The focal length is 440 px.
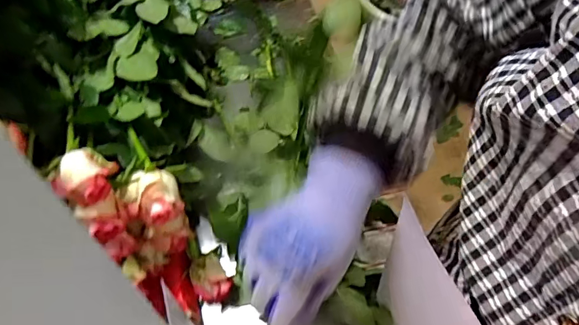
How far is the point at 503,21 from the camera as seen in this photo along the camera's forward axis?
0.316 m

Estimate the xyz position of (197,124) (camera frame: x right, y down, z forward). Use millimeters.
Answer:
(-136, -56, 649)

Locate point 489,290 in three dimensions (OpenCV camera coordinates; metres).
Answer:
(0.136, 0.087, 0.300)

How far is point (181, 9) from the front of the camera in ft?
2.434

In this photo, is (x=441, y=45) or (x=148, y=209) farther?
(x=148, y=209)

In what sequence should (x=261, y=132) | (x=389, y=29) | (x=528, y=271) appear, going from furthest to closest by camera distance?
(x=261, y=132), (x=389, y=29), (x=528, y=271)

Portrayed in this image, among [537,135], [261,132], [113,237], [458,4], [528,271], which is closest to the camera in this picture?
[537,135]

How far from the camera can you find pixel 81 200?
41.5cm

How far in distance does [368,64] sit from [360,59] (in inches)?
0.61

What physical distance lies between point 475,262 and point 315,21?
2.270 ft

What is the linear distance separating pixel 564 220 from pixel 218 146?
0.487m

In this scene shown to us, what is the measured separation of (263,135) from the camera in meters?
0.641

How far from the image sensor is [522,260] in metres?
0.278

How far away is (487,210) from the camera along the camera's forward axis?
300 millimetres

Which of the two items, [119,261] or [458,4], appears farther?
[119,261]

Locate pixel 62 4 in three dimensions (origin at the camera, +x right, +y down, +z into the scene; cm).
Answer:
(-30.4, -21.2, 59.2)

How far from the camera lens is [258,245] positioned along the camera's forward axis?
332mm

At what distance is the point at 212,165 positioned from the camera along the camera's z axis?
2.104 ft

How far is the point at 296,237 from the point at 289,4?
76.6 centimetres

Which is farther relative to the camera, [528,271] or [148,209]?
[148,209]

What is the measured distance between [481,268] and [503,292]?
0.068 ft

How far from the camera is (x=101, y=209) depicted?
0.425 m
